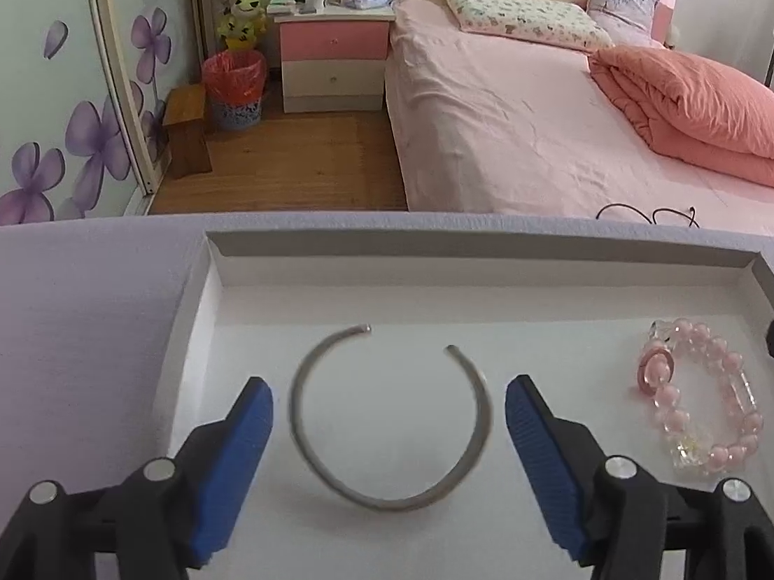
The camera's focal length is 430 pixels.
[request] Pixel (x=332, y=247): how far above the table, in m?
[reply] 0.023
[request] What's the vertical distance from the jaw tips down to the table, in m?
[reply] 0.036
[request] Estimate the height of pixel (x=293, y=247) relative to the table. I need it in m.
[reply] 0.024
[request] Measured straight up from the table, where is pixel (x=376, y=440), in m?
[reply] 0.000
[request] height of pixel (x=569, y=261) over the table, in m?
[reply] 0.018
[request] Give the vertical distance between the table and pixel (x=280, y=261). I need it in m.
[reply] 0.018
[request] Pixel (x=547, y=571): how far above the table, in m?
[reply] 0.000
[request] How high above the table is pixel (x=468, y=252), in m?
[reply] 0.021
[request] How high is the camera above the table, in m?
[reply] 0.157
